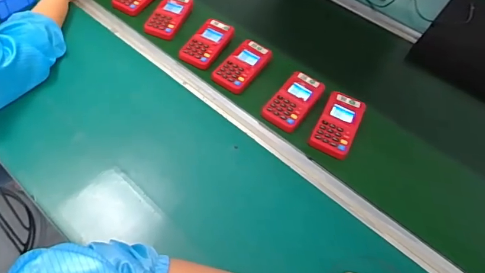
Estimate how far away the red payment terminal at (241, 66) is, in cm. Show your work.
Endpoints: (262, 45), (222, 87)
Actual span ≈ 10.7 cm
Span in pixels = sqrt((262 - 222)^2 + (87 - 45)^2) = 58 px
Focal length ≈ 400 px
Distance from the camera = focal length * actual span / span in pixels = 400 * 10.7 / 58 = 73.8 cm
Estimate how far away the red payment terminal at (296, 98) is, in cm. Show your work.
Endpoints: (310, 76), (273, 125)
Actual span ≈ 10.5 cm
Span in pixels = sqrt((310 - 273)^2 + (125 - 76)^2) = 61 px
Distance from the camera = focal length * actual span / span in pixels = 400 * 10.5 / 61 = 68.9 cm
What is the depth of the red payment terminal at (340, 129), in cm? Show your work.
Endpoints: (351, 97), (325, 153)
Actual span ≈ 10.6 cm
Span in pixels = sqrt((351 - 325)^2 + (153 - 97)^2) = 62 px
Distance from the camera = focal length * actual span / span in pixels = 400 * 10.6 / 62 = 68.4 cm
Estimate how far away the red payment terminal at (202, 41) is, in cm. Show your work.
Endpoints: (224, 23), (189, 64)
Actual span ≈ 10.7 cm
Span in pixels = sqrt((224 - 189)^2 + (64 - 23)^2) = 54 px
Distance from the camera = focal length * actual span / span in pixels = 400 * 10.7 / 54 = 79.3 cm
